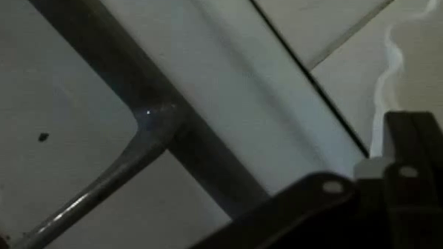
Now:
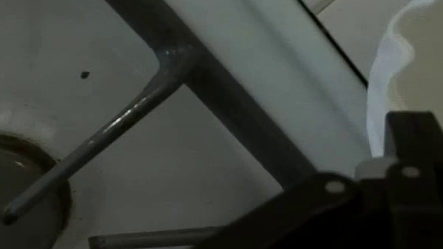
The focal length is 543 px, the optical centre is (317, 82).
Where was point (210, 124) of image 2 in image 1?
[187, 190]
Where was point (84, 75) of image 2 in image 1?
[42, 137]
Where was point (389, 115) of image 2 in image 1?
on the gripper
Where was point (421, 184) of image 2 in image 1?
on the gripper
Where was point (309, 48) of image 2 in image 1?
[301, 106]
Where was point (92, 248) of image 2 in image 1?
out of view
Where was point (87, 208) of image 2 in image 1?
out of view
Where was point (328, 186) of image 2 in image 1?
on the gripper
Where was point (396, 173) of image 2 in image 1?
on the gripper
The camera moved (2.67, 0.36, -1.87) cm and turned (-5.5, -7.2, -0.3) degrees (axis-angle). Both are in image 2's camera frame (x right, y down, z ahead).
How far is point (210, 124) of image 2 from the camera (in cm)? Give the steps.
Same point in image 1: (187, 190)
Lens distortion: small
Corrected for the turn = (187, 190) rotated by (5.5, 7.2, 0.3) degrees = (258, 134)
Shift in x = 258 − 210 = 48 px
Pixels from centre = 258 − 317 = -59 px
Depth = (focal length × move right − pixels from centre × move ahead) / shift = (543 × 2.67 − (-59) × (-1.87)) / 48 = (1449.81 − 110.33) / 48 = 1339.48 / 48 = 27.9 cm
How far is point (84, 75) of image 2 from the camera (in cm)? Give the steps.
Same point in image 1: (42, 137)
Lens distortion: small
Corrected for the turn = (42, 137) rotated by (5.5, 7.2, 0.3) degrees = (124, 82)
Shift in x = 124 − 84 = 40 px
Pixels from centre = 124 − 317 = -193 px
Depth = (focal length × move right − pixels from centre × move ahead) / shift = (543 × 2.67 − (-193) × (-1.87)) / 40 = (1449.81 − 360.91) / 40 = 1088.9 / 40 = 27.2 cm
